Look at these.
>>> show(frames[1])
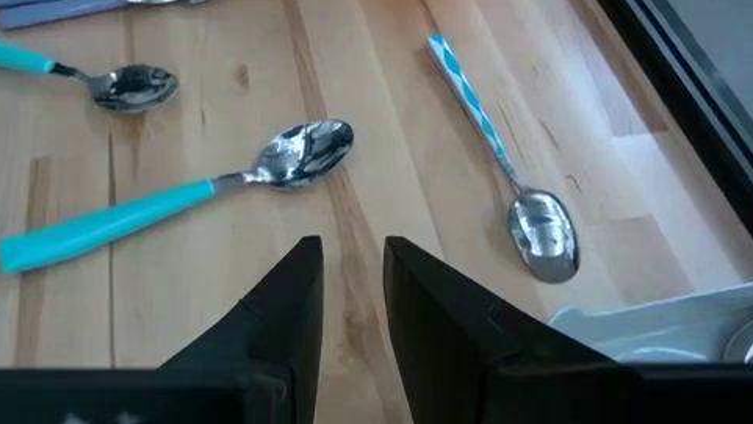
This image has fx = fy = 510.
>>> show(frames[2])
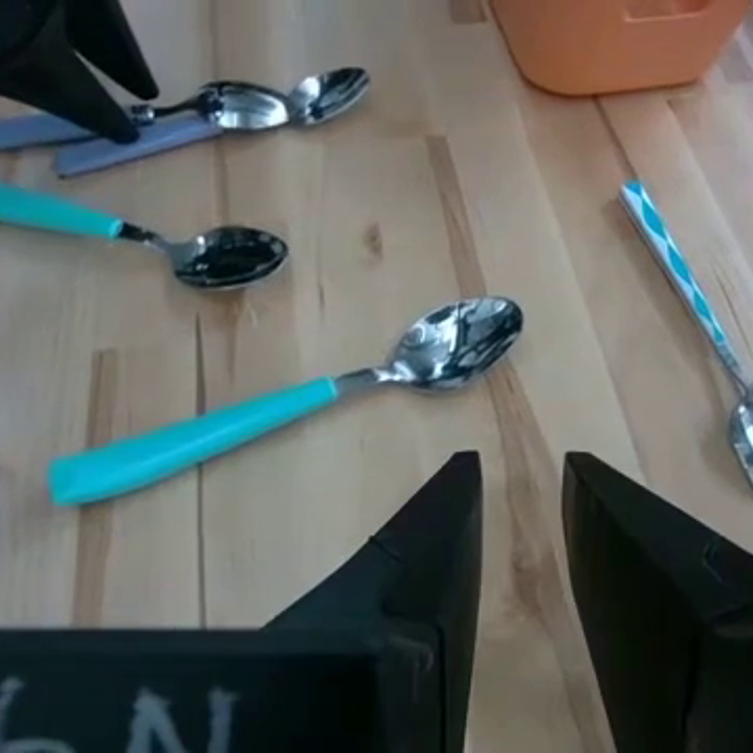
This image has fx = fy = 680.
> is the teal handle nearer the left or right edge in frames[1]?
left
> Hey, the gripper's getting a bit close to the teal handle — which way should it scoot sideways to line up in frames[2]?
left
